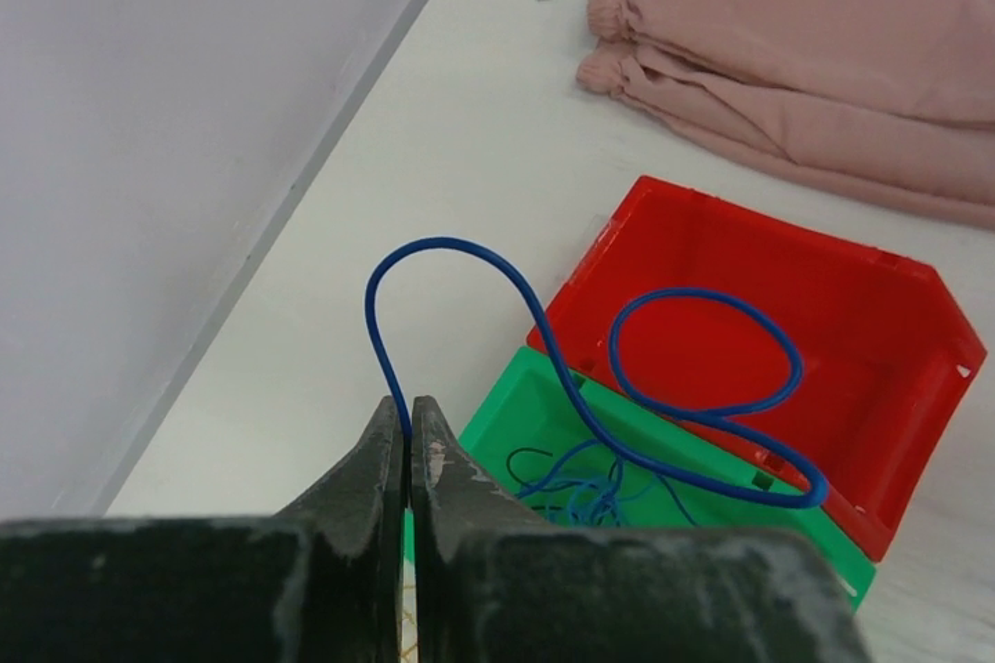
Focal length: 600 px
To grasp the red bin at (858, 303), the jaws have to slide right.
The forward distance from the fingertips along the gripper's pointing direction to the red bin at (858, 303) is 116 millimeters.
